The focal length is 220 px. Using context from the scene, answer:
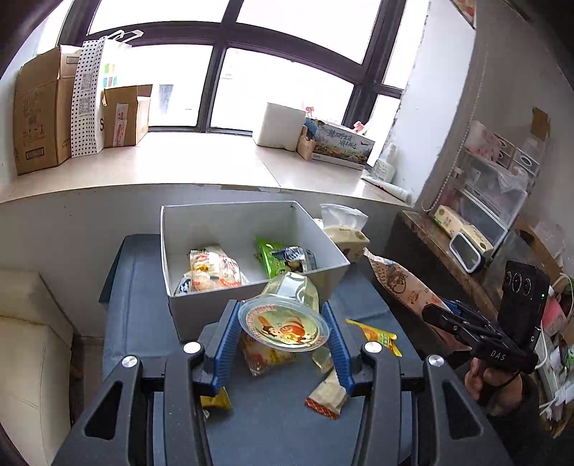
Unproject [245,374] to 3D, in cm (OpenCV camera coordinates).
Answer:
(-5.8, 18.9, 29.0)

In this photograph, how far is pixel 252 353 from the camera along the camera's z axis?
30.8cm

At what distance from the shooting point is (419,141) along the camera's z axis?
0.666 meters

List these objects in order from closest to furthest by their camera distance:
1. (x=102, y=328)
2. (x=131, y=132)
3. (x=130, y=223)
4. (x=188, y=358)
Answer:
(x=188, y=358) → (x=130, y=223) → (x=131, y=132) → (x=102, y=328)

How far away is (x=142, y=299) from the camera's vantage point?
0.331 meters

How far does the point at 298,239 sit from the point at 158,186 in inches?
13.15

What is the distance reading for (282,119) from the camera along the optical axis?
73.3 centimetres

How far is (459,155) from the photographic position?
58.6 cm

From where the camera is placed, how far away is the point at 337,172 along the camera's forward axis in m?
0.766

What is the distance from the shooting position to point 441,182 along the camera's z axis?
661mm

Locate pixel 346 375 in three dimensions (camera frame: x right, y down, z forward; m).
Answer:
(0.023, 0.046, 0.069)

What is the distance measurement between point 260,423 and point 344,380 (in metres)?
0.260

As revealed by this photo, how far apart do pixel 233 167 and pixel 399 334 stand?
57.7cm

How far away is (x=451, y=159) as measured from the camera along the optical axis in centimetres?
59.3

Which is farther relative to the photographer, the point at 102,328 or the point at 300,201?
the point at 102,328

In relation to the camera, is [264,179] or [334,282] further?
[264,179]

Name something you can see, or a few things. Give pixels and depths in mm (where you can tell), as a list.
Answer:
- cream sofa [29,341]
- yellow packet [377,333]: 380 mm
- brown-ended bar [327,394]: 275 mm
- clear jelly cup [285,315]
- clear-wrapped pack [262,355]
- white box [187,305]: 249 mm

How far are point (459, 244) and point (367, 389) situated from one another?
0.722 m
